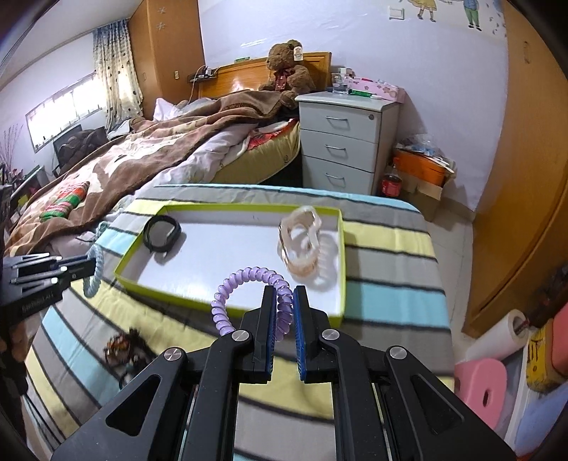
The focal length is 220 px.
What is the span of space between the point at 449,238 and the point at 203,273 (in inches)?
46.79

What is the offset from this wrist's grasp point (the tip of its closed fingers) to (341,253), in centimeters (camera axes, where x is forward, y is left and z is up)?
(10.3, -6.3, 2.0)

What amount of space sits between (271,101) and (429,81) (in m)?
0.893

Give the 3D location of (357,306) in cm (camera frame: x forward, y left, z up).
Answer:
(21.0, -7.8, -7.2)

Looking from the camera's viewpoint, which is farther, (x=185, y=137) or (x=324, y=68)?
(x=324, y=68)

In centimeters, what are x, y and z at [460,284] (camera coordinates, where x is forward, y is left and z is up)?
(71.6, -79.1, -20.7)

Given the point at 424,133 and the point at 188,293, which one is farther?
the point at 424,133

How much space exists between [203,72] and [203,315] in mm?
2223

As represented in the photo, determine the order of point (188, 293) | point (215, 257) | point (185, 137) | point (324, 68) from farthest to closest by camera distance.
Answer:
point (324, 68), point (185, 137), point (215, 257), point (188, 293)

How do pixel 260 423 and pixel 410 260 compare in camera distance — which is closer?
pixel 260 423

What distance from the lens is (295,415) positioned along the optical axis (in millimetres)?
138

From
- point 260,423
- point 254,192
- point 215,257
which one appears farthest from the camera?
point 254,192

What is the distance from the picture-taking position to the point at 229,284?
13.5 cm

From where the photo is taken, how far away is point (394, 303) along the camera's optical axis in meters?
0.206

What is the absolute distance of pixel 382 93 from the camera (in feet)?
2.742

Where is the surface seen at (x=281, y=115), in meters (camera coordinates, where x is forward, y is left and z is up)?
(1.022, 0.007, 0.644)

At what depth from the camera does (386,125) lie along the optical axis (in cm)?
79.4

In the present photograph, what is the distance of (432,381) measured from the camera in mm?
46

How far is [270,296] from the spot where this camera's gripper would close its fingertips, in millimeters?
25

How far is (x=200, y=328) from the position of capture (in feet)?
0.667

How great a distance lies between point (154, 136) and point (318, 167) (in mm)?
1079

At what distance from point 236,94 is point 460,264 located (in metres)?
1.462

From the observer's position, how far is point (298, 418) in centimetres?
13.5

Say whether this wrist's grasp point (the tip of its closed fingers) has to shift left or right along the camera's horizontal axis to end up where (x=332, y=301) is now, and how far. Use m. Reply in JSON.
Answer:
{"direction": "right", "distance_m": 0.051}

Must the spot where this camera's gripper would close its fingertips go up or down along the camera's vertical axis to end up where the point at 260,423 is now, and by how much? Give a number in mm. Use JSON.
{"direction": "down", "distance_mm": 119}

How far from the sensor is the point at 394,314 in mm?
197

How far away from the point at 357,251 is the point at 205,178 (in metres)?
0.606
